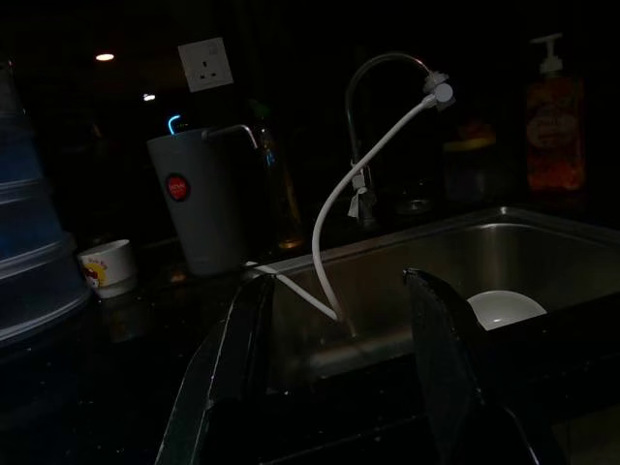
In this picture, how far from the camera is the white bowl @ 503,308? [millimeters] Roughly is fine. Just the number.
632
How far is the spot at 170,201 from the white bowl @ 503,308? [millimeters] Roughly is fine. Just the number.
571
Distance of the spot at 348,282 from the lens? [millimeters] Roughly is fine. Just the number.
705
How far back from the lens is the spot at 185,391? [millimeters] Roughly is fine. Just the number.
68
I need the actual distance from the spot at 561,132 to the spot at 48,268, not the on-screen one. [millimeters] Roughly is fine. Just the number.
890
